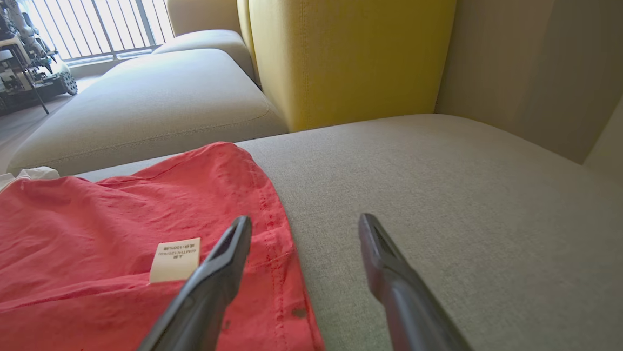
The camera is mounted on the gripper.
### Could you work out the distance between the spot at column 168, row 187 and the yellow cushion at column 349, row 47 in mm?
390

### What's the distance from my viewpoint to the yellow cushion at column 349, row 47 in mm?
485

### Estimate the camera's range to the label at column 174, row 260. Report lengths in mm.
151

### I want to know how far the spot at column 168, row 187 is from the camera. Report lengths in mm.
240

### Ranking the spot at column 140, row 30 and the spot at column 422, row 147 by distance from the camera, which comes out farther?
spot at column 140, row 30

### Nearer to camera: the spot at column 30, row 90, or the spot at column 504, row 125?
spot at column 504, row 125

